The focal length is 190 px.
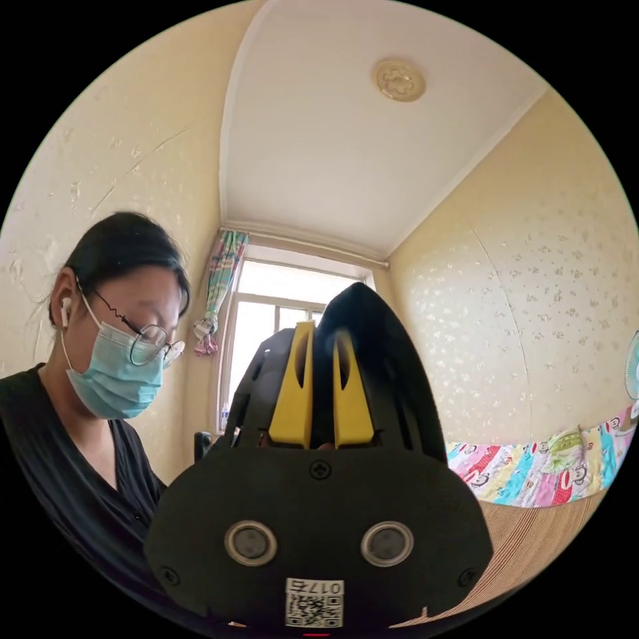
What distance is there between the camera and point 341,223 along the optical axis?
2.67 metres

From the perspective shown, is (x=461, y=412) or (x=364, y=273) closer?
(x=461, y=412)

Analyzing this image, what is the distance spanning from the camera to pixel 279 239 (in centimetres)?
263.0

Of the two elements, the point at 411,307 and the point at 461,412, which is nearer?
the point at 461,412

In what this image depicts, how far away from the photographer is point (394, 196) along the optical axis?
85.91 inches

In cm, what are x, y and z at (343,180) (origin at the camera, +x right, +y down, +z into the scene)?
(35.3, -190.3, 197.7)

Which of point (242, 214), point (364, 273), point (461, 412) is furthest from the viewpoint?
point (364, 273)

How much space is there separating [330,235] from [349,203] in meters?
0.67

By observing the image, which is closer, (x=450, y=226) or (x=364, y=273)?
(x=450, y=226)

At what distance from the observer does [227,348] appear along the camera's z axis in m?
2.13

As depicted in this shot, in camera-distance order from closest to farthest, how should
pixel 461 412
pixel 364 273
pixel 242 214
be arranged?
pixel 461 412, pixel 242 214, pixel 364 273

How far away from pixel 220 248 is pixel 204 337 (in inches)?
47.37

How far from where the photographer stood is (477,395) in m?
1.55

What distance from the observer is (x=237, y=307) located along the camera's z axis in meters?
2.39

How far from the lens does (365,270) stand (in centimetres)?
322.5

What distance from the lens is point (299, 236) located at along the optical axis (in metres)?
2.77

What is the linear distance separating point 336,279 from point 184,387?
282.5cm

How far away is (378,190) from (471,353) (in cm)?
244.4

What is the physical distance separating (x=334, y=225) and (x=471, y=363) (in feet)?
8.97

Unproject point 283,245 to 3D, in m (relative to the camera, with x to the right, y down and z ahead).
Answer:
(-0.511, -1.212, 2.645)

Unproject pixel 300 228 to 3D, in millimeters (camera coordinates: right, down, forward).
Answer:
(-260, -1543, 2714)

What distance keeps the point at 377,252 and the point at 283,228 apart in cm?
180.0

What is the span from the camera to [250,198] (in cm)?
210.5
